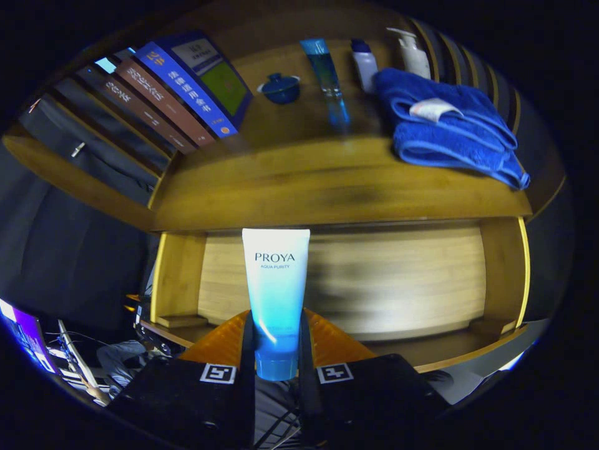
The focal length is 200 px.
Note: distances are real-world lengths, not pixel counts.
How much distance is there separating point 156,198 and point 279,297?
0.992 feet

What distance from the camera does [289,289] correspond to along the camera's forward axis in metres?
0.118

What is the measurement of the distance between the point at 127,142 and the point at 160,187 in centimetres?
11.6

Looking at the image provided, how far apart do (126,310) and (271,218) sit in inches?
53.83

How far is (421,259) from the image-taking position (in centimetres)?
25.8

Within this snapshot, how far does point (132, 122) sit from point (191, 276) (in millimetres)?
342

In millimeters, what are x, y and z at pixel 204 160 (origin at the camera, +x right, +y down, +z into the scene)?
(-155, -125, 301)

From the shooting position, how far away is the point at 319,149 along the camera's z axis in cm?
24.5

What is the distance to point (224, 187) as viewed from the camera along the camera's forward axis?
262 millimetres

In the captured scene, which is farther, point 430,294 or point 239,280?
point 239,280

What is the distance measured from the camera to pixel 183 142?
11.67 inches

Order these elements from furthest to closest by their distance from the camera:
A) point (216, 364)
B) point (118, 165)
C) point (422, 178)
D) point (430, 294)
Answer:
1. point (118, 165)
2. point (430, 294)
3. point (422, 178)
4. point (216, 364)

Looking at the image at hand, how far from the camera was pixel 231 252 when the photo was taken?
0.352 m

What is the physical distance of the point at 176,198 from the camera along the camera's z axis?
282 millimetres

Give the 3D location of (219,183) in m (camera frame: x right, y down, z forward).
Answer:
(-0.110, -0.068, 0.267)

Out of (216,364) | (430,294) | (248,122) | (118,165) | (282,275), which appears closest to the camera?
(216,364)

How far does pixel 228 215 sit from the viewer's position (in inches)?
9.43

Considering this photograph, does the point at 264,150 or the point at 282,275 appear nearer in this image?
the point at 282,275

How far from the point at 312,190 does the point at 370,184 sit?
6.5 centimetres

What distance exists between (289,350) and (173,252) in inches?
10.97

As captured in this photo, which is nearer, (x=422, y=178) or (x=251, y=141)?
(x=422, y=178)

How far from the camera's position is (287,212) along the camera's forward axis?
21.9 cm

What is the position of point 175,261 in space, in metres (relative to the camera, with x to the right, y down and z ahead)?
(-0.211, 0.070, 0.298)
